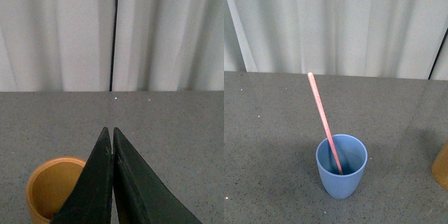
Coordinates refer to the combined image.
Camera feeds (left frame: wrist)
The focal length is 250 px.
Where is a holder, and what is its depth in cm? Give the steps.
Position in the image: (51, 191)
Edge pixels: (30, 213), (69, 157)
Size in the image = sqrt((69 - 30)^2 + (213 - 157)^2) = 68 px
Physical size ≈ 7.4 cm
Depth = focal length * physical size / size in the image = 250 * 7.4 / 68 = 27.2 cm
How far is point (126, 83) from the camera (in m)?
0.647
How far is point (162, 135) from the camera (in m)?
0.511
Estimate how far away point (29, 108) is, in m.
0.594
